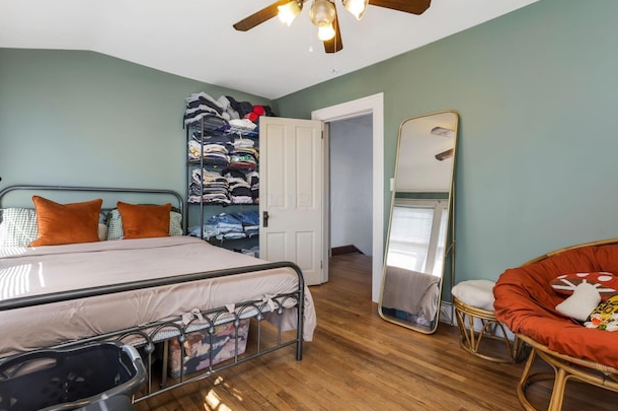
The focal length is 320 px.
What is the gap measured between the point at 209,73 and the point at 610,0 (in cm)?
348

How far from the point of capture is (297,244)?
3.90 metres

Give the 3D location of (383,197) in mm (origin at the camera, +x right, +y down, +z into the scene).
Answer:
(772, -85, 3372)

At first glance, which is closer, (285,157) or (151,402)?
(151,402)

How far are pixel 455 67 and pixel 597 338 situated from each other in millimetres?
2268

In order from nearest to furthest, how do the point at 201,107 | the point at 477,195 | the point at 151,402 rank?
the point at 151,402 < the point at 477,195 < the point at 201,107

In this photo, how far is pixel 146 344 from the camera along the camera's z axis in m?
1.54

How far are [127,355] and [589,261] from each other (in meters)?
2.57

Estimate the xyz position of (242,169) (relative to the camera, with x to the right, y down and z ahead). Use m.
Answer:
(-0.83, -0.45, 4.03)

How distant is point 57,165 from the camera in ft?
10.00

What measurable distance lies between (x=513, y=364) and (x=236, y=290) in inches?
74.6

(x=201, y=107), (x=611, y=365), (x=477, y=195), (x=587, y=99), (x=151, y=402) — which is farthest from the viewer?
(x=201, y=107)

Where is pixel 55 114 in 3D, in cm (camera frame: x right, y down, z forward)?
(-242, -87, 302)

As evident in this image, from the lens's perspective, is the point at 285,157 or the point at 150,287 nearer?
the point at 150,287

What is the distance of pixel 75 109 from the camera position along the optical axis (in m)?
3.11

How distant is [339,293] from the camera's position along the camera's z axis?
3745 mm

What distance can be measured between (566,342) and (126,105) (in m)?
4.02

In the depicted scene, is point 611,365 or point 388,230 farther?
point 388,230

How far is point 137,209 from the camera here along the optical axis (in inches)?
124

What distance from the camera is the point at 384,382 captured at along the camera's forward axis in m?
1.97

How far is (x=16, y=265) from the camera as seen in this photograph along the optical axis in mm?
2057

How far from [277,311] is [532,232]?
1.95 m

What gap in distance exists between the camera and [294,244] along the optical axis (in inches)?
153
